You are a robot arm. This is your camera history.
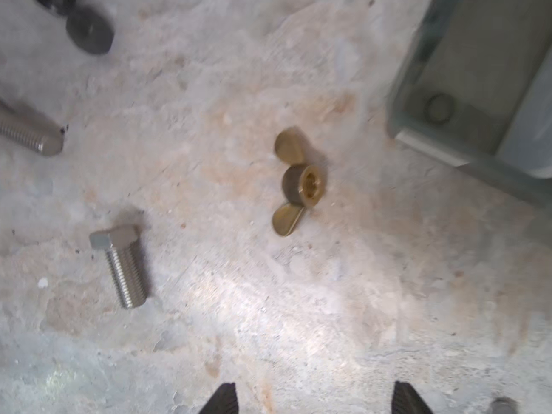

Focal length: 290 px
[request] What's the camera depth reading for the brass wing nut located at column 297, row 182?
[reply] 15.9cm
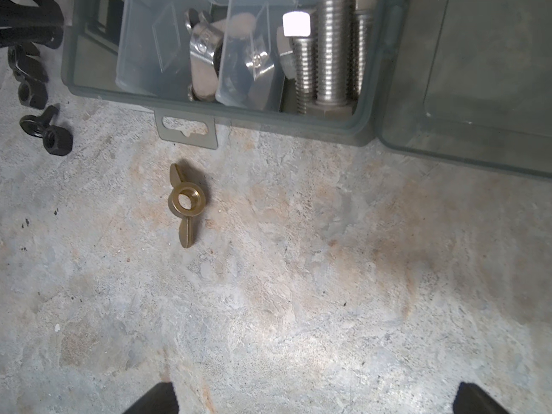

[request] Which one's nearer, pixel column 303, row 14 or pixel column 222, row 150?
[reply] pixel column 303, row 14
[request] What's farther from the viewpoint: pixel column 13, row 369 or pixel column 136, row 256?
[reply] pixel column 13, row 369
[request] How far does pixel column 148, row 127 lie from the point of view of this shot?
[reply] 25.0cm
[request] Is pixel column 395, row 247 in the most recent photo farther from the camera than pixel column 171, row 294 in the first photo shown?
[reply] no
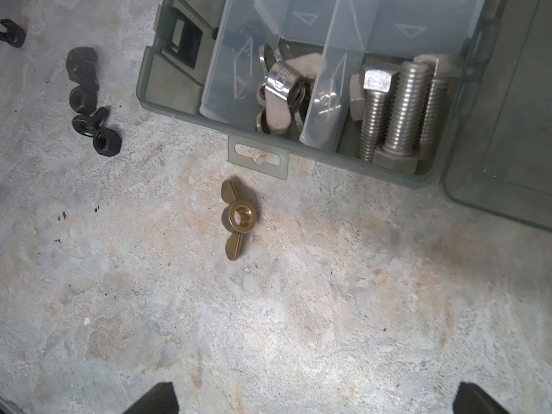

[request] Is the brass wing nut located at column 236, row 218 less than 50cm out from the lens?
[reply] yes
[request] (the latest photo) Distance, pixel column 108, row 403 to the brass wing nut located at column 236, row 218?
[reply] 22.3cm
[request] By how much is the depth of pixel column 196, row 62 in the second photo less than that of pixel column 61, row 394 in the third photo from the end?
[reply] 5.1cm
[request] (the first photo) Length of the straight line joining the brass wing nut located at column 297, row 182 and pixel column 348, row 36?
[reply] 8.5cm
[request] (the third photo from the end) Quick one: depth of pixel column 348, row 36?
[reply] 16.8cm
